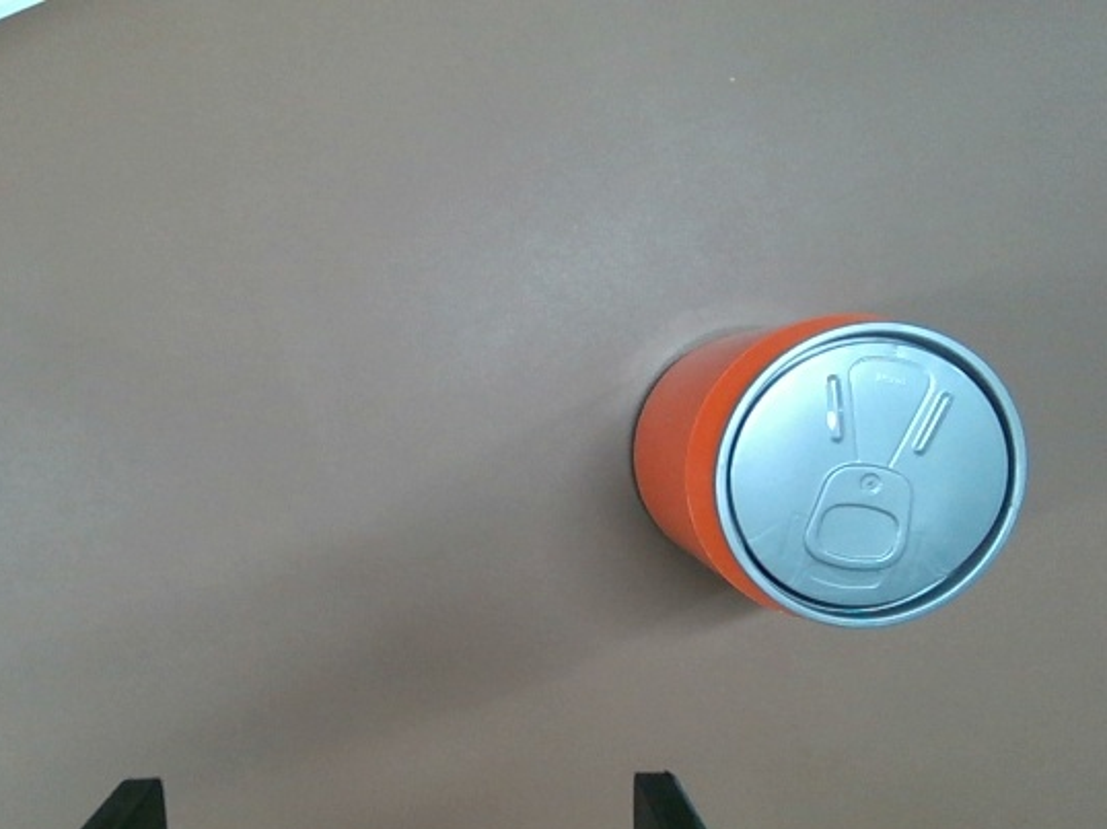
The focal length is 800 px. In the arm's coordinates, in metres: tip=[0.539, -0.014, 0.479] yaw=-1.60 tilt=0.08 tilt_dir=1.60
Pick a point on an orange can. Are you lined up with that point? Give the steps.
Orange can: pixel (696, 463)
Going straight down, the gripper lands at: (481, 499)
Offset right in the picture ≈ 0.130 m
Offset up in the picture ≈ 0.041 m
Picture right, in the arm's axes = (cos(yaw), sin(yaw)) = (cos(-1.60), sin(-1.60)) = (-0.029, -1.000)
Picture up, in the arm's axes = (-sin(yaw), cos(yaw)) = (1.000, -0.029)
Move = offset right · picture right + offset up · picture up = 0.130 · (-0.029, -1.000) + 0.041 · (1.000, -0.029) = (0.037, -0.131) m
New position = tip + move = (0.539, -0.014) + (0.037, -0.131) = (0.576, -0.145) m
Length of the move = √(0.037² + (-0.131)²) = 0.136 m
Lined up (within 0.02 m)? 0.136 ≥ 0.02, so no
